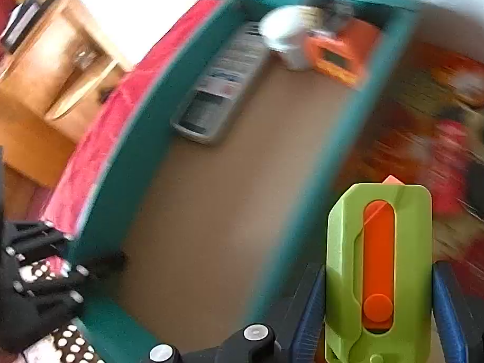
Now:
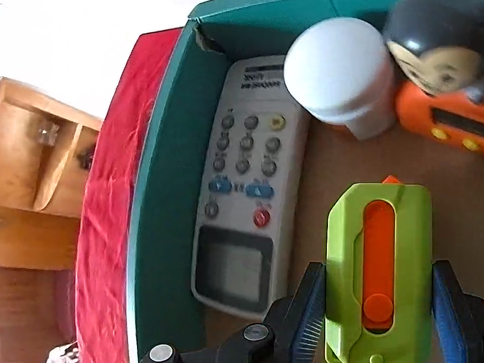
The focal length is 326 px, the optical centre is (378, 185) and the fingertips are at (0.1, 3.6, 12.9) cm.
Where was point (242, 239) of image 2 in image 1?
[213, 99]
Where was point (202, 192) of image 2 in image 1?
[200, 76]
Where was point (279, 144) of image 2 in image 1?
[253, 60]
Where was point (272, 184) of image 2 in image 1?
[241, 76]
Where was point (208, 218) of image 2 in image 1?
[200, 87]
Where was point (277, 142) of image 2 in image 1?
[253, 59]
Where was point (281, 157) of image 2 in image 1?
[251, 66]
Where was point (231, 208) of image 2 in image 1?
[214, 84]
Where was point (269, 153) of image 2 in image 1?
[246, 62]
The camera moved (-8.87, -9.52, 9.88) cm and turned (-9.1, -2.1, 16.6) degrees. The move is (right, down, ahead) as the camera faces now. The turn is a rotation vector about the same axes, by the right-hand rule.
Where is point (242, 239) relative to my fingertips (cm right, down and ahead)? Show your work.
In image 1: (213, 99)
Lens distortion: too large to triangulate
Depth ~ 14.0 cm
Right of the camera ~ -6.3 cm
Down from the camera ~ 2.5 cm
From the fingertips = (right, down, depth) - fingertips = (-6.3, 2.5, 14.0) - (0.1, 3.6, 12.9) = (-6.4, -1.1, 1.1) cm
Would the fingertips close on that exact spot? no
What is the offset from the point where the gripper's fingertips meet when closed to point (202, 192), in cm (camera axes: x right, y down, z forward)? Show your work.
In image 1: (200, 76)
Lens distortion: too large to triangulate
Depth ~ 14.7 cm
Right of the camera ~ -8.9 cm
Down from the camera ~ 0.4 cm
From the fingertips = (right, down, depth) - fingertips = (-8.9, 0.4, 14.7) - (0.1, 3.6, 12.9) = (-9.0, -3.2, 1.8) cm
Would the fingertips close on that exact spot? no
